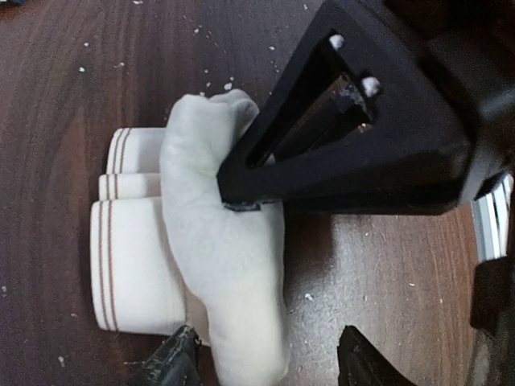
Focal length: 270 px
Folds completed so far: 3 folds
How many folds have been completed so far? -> So far, 3 folds have been completed.
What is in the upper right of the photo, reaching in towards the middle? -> It is a black robotic gripper finger.
how far is the point near (217, 265) off the gripper centerline, left or right? Tell me briefly. -> For the point near (217, 265): 1.6 centimetres to the left.
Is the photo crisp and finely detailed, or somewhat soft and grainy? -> The photo is somewhat soft and grainy.
Tell me whether the hand should shift up or down, as the wrist camera sees it, to point at the point near (217, 265). Answer in a sentence. -> It's up.
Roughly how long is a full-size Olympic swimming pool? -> An Olympic swimming pool is 50 metres long.
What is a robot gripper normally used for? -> It is normally used for grasping, holding and moving objects.
